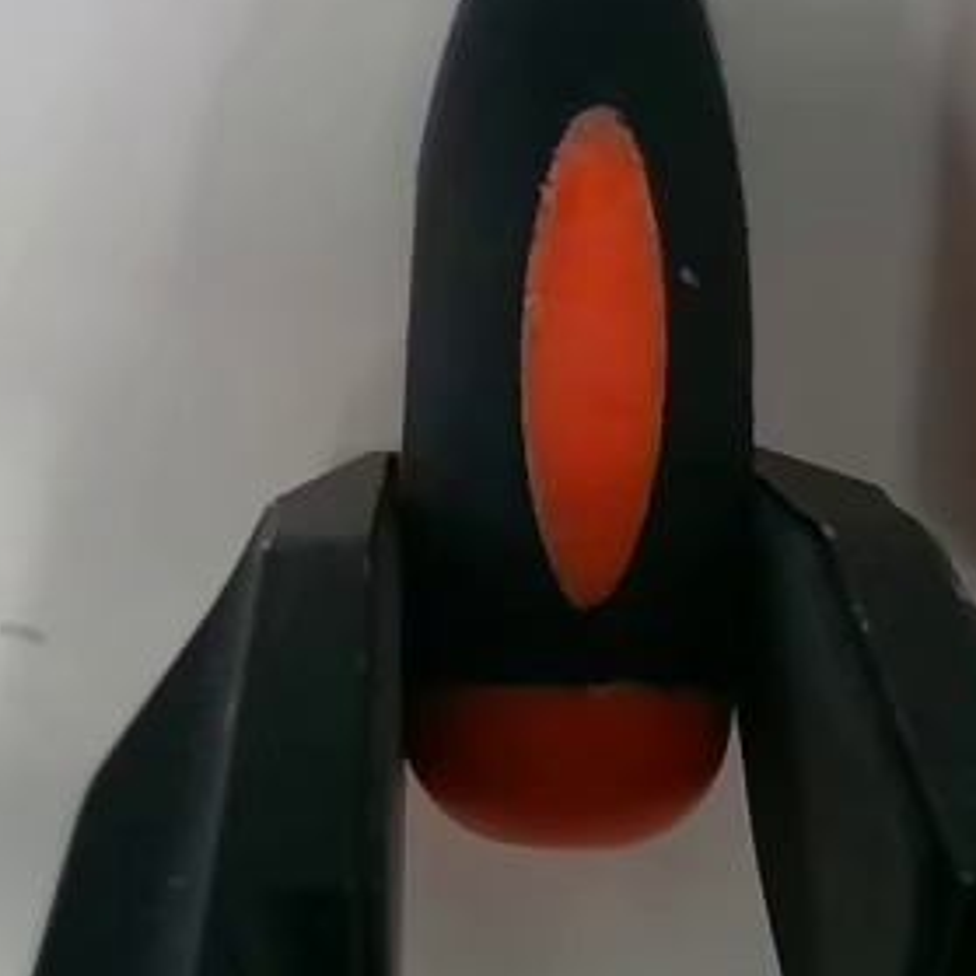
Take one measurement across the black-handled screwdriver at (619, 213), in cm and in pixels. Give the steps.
Actual size ≈ 2.1 cm
Opposite edges: (418, 213), (743, 213)
Apparent size = 743 − 418 = 325 px
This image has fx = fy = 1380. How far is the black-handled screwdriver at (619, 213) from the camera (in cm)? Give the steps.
Depth = focal length × actual size / apparent size = 1380 × 2.1 / 325 = 8.9 cm
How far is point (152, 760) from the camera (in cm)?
6.6
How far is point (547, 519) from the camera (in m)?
0.083
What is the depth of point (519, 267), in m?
0.085
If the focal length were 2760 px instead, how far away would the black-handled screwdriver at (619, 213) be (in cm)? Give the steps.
Depth = focal length × actual size / apparent size = 2760 × 2.1 / 325 = 17.8 cm
